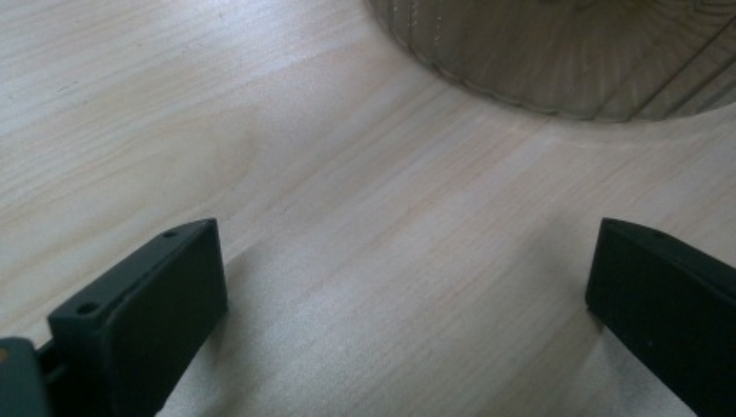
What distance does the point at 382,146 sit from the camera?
0.123 metres

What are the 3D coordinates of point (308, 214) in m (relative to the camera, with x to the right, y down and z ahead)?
(-0.018, 0.002, 0.112)

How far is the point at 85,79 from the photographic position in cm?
13.5

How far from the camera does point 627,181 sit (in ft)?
0.384

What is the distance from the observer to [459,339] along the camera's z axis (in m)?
0.097

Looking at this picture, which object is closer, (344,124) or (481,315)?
(481,315)

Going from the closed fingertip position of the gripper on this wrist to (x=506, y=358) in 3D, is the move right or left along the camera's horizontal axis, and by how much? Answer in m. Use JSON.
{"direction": "right", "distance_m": 0.025}

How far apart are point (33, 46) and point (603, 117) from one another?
20.8 centimetres

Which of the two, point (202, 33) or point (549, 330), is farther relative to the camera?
point (202, 33)

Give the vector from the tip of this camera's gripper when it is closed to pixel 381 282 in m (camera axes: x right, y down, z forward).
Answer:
(-0.006, 0.013, -0.010)

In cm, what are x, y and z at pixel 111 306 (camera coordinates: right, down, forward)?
(-3.9, 1.5, 5.7)

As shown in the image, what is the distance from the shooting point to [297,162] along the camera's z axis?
120mm

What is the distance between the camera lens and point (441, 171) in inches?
4.70

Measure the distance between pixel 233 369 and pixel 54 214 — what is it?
0.073 meters

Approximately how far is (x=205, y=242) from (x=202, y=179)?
0.044 meters

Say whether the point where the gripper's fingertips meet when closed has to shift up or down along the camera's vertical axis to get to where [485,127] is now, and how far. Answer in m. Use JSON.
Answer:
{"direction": "up", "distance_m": 0.035}

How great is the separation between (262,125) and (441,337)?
8.7 centimetres

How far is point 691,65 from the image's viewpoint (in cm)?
9.9

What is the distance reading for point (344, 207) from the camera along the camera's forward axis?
11.3 cm

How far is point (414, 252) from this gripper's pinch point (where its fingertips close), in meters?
0.009

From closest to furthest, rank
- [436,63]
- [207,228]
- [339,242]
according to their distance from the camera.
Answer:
[207,228], [339,242], [436,63]

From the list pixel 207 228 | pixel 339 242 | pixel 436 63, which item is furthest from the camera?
pixel 436 63

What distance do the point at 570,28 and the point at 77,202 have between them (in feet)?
0.491

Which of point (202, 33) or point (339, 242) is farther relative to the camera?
point (202, 33)

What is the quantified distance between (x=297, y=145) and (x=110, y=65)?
0.080 m

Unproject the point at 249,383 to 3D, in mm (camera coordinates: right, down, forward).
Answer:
(-29, 43, 92)

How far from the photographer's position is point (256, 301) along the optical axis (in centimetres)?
10.1
